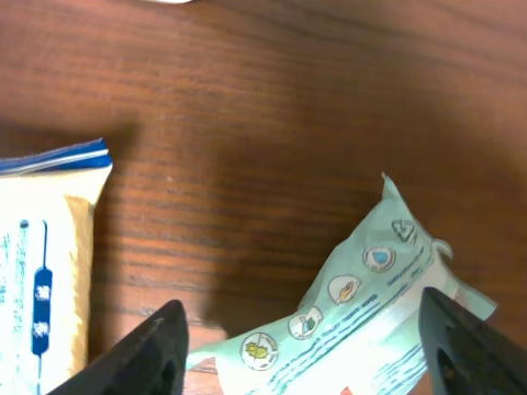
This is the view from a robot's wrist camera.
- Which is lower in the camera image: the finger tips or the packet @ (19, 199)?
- the finger tips
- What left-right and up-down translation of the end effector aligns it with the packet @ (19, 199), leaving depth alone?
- left: 4 in, then up: 1 in
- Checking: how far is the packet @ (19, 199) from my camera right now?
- 5 in
